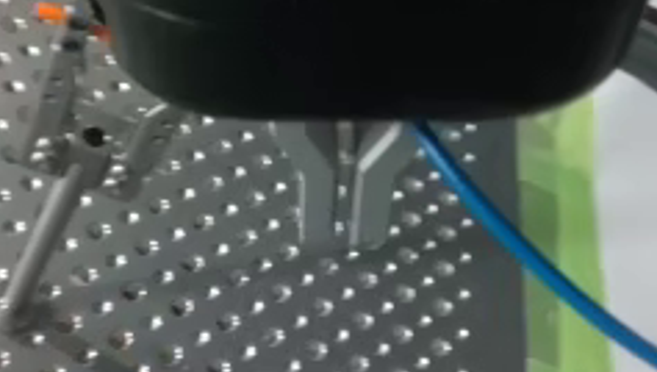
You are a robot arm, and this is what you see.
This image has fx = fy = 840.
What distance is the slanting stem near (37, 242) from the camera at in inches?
9.8

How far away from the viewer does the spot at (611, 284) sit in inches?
17.6

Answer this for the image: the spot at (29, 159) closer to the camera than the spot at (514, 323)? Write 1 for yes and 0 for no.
1

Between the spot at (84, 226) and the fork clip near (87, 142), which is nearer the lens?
fork clip near (87, 142)

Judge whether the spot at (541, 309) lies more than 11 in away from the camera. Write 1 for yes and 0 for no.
1

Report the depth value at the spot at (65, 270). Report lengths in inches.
12.4

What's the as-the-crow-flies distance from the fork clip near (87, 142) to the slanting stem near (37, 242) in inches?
2.3

